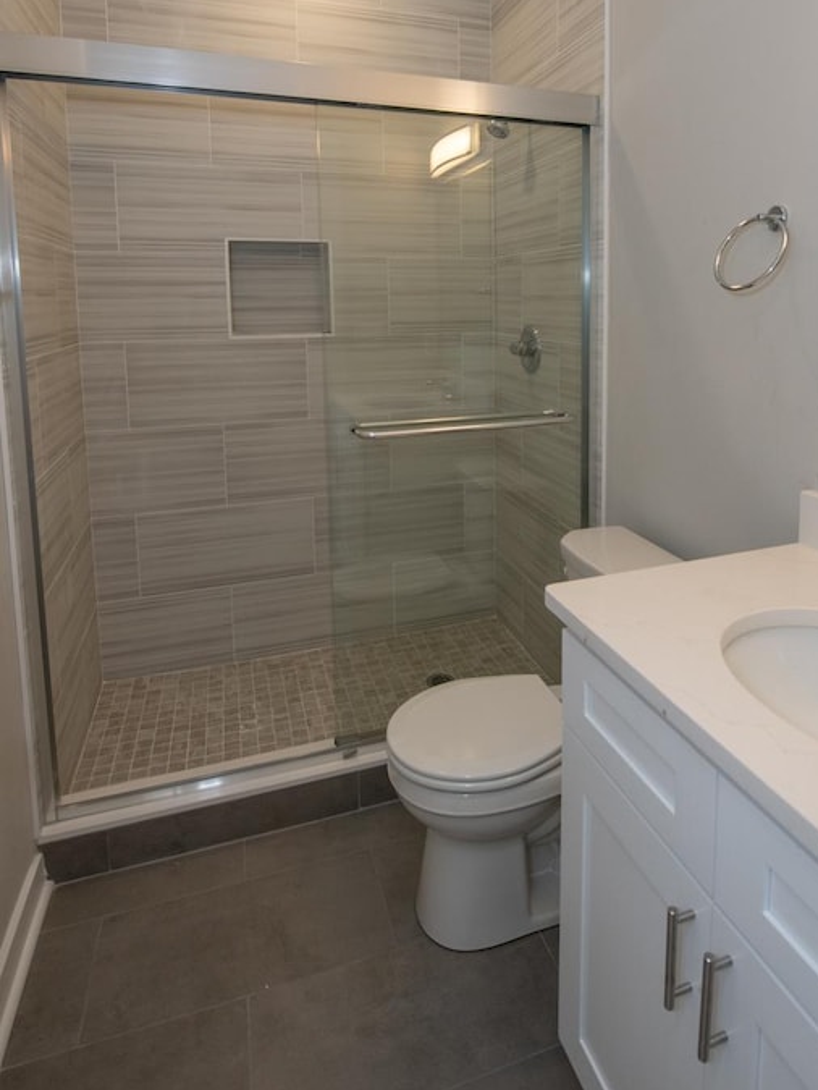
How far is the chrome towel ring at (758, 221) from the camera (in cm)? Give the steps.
Edges: (782, 204), (728, 294)
Real span ≈ 20.3 cm
Span in the image = √((782 - 728)² + (294 - 204)²) = 105 px
Focal length ≈ 790 px
Distance from the camera = focal length × real span / span in the image = 790 × 20.3 / 105 = 152.7 cm
